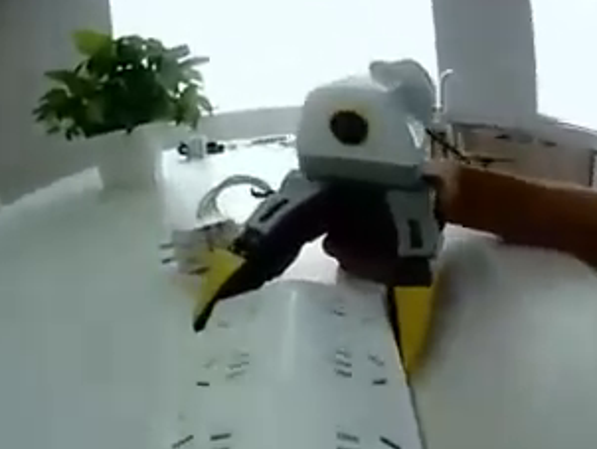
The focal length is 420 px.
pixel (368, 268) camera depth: 29 centimetres.
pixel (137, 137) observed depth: 77 centimetres.
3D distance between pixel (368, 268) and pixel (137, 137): 63 centimetres.
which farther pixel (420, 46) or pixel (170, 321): Pixel (420, 46).
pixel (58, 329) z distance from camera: 25 centimetres.
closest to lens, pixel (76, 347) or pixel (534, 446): Pixel (534, 446).
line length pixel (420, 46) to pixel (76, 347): 246 centimetres.
